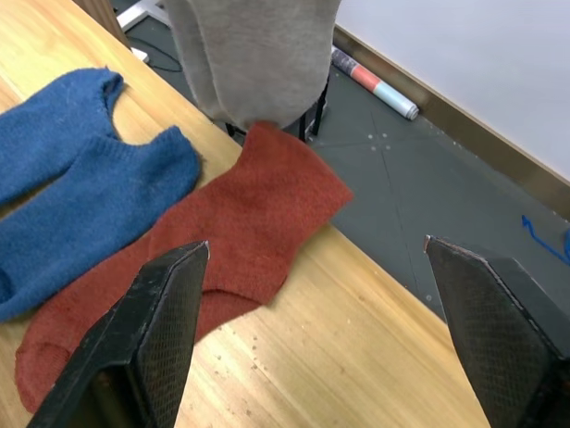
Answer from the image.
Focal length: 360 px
depth reading for point (269, 395) ... 214 mm.
depth reading for point (327, 403) ... 213 mm.
depth reading for point (553, 183) ... 919 mm.
depth reading for point (122, 91) ... 307 mm.
depth reading for point (349, 75) ... 1168 mm.
